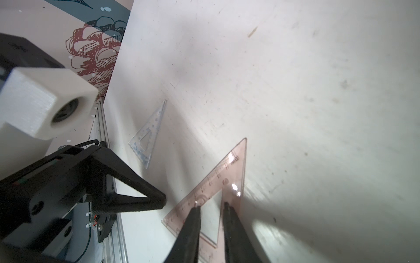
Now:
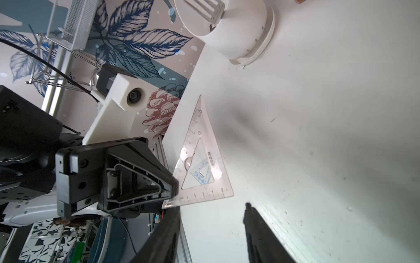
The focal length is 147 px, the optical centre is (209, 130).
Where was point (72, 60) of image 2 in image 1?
out of view
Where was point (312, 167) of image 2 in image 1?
[353, 118]
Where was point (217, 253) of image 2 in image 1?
out of view
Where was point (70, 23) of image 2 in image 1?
out of view
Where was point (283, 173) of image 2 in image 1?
[276, 138]
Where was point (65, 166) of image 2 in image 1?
moved
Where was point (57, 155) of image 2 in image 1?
moved
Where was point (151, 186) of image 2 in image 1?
moved
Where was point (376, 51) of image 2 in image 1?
out of view
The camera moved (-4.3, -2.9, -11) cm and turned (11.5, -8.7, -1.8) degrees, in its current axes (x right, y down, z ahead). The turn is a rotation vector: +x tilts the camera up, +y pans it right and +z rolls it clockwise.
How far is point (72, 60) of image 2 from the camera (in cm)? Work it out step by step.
Match in image 1: out of view, so can't triangulate
Depth by eye ≈ 46.3 cm
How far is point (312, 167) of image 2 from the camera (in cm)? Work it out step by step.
Match in image 1: (353, 118)
Lens distortion: small
Corrected for the turn = (353, 118) rotated by (-11.5, 8.7, 1.8) degrees = (406, 154)
Disparity in x = 406 − 312 = 94 px
Pixels from centre = 406 − 209 = 197 px
Depth = (focal length × move right − pixels from centre × move ahead) ÷ disparity = (147 × (-4.3) − 197 × (-11)) ÷ 94 = (-632.1 − (-2167)) ÷ 94 = 1534.9 ÷ 94 = 16.3 cm
